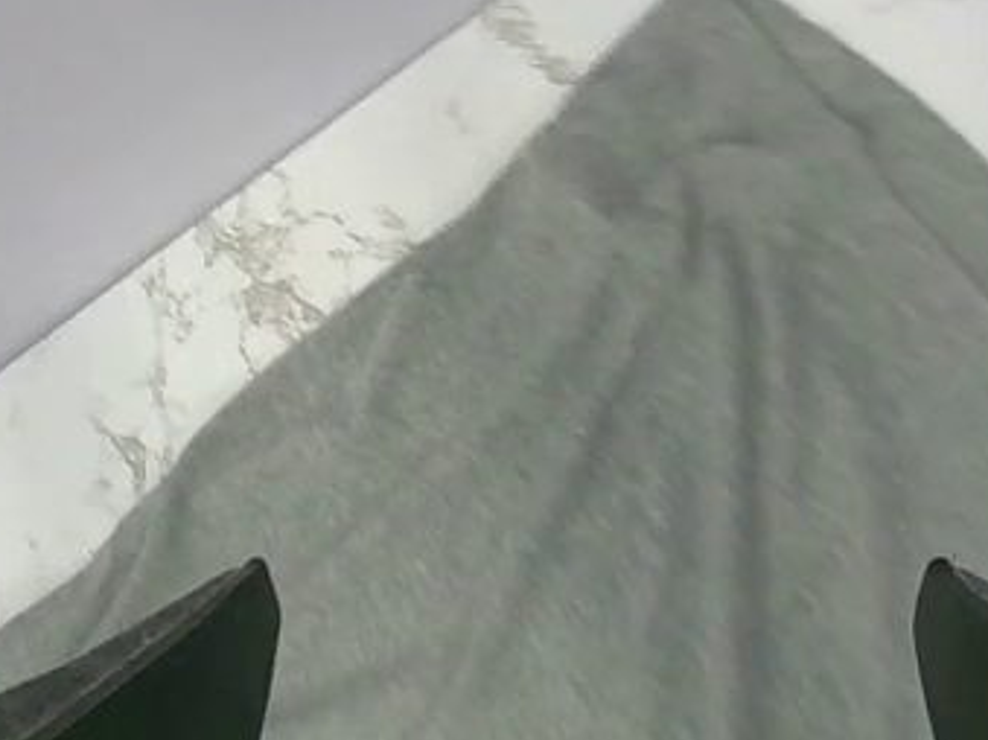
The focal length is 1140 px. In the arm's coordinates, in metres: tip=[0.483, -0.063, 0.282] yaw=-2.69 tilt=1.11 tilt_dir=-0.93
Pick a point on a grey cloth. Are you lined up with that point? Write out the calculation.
Grey cloth: at (601, 496)
Spot straight below the gripper: (879, 645)
Offset right in the picture ≈ -0.102 m
Offset up in the picture ≈ 0.058 m
Picture right, in the arm's axes = (cos(yaw), sin(yaw)) = (cos(-2.69), sin(-2.69)) = (-0.900, -0.436)
Picture up, in the arm's axes = (-sin(yaw), cos(yaw)) = (0.436, -0.900)
Move = offset right * picture right + offset up * picture up = -0.102 * (-0.900, -0.436) + 0.058 * (0.436, -0.900) = (0.117, -0.008) m
New position = tip + move = (0.483, -0.063) + (0.117, -0.008) = (0.600, -0.071) m
Distance to move = sqrt(0.117^2 + (-0.008)^2) = 0.117 m
Lined up (within 0.02 m)? 0.117 >= 0.02, so no
